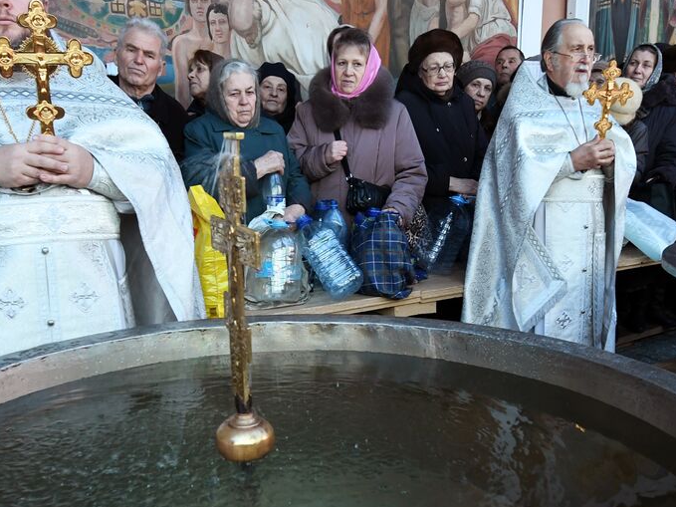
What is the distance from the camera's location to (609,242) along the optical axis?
3996mm

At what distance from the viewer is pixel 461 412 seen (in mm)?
1388

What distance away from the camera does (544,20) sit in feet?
26.6

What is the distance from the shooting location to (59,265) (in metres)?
2.23

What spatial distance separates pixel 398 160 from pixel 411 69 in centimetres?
87

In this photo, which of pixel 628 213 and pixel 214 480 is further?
pixel 628 213

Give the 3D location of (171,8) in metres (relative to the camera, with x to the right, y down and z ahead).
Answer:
(-1.22, -1.79, 5.59)

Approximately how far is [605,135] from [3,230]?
107 inches

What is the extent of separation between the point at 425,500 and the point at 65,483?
1.84ft

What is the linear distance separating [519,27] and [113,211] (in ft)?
20.8

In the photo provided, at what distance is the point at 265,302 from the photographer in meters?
3.46

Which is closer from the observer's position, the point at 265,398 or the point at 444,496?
the point at 444,496

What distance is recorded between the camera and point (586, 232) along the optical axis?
3858 millimetres

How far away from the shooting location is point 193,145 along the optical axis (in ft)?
12.4

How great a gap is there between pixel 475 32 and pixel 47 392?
6.72 m

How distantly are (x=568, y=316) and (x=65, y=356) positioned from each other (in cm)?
295

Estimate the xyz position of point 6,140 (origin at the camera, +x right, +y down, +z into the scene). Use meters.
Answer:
(-1.02, -0.34, 2.31)

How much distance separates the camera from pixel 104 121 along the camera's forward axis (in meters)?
2.40

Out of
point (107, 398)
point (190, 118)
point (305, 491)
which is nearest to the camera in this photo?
point (305, 491)

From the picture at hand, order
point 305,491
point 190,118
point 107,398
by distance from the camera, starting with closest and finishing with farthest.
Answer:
point 305,491, point 107,398, point 190,118

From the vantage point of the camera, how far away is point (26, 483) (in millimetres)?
1138

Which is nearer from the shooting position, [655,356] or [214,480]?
[214,480]

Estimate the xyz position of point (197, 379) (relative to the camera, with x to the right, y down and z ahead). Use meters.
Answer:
(-0.30, 0.26, 1.56)
